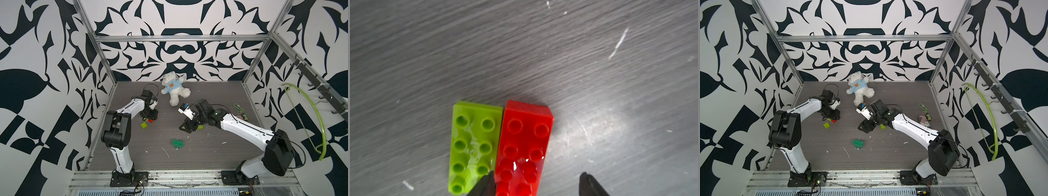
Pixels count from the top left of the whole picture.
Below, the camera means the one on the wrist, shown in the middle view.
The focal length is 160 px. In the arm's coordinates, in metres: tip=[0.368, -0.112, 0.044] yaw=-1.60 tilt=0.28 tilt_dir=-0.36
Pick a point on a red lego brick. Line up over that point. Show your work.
Red lego brick: pixel (524, 150)
Going straight down, the gripper lands at: (533, 177)
Offset right in the image ≈ -0.006 m
Offset up in the image ≈ 0.018 m
Image right, in the arm's axes = (cos(yaw), sin(yaw)) = (cos(-1.60), sin(-1.60)) = (-0.029, -1.000)
Image up, in the arm's axes = (-sin(yaw), cos(yaw)) = (1.000, -0.029)
Move = offset right × image right + offset up × image up = -0.006 × (-0.029, -1.000) + 0.018 × (1.000, -0.029) = (0.018, 0.005) m
Goal = tip + move = (0.368, -0.112) + (0.018, 0.005) = (0.386, -0.107) m
Distance to move = √(0.018² + 0.005²) = 0.019 m
Already lined up (within 0.02 m)? 0.019 < 0.02, so yes
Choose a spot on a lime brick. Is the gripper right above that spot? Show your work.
Lime brick: pixel (473, 145)
Going straight down, the gripper lands at: (533, 177)
Offset right in the image ≈ -0.039 m
Offset up in the image ≈ 0.018 m
Image right, in the arm's axes = (cos(yaw), sin(yaw)) = (cos(-1.60), sin(-1.60)) = (-0.029, -1.000)
Image up, in the arm's axes = (-sin(yaw), cos(yaw)) = (1.000, -0.029)
Move = offset right × image right + offset up × image up = -0.039 × (-0.029, -1.000) + 0.018 × (1.000, -0.029) = (0.019, 0.038) m
Goal = tip + move = (0.368, -0.112) + (0.019, 0.038) = (0.387, -0.074) m
Distance to move = √(0.019² + 0.038²) = 0.042 m
Lined up (within 0.02 m)? 0.042 ≥ 0.02, so no
